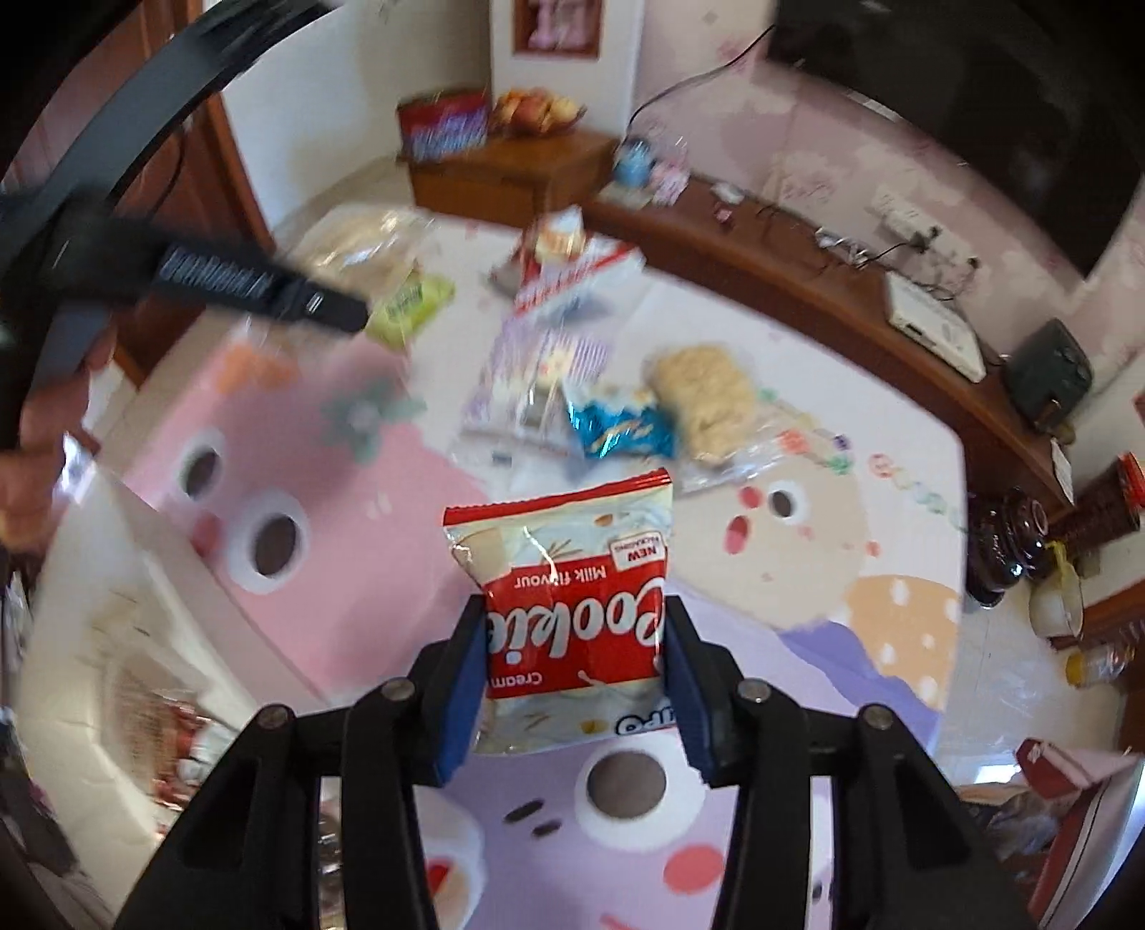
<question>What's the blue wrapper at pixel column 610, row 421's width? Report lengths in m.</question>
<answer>0.035 m</answer>
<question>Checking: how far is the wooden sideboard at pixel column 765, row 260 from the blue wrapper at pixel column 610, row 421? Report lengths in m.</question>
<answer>0.910 m</answer>
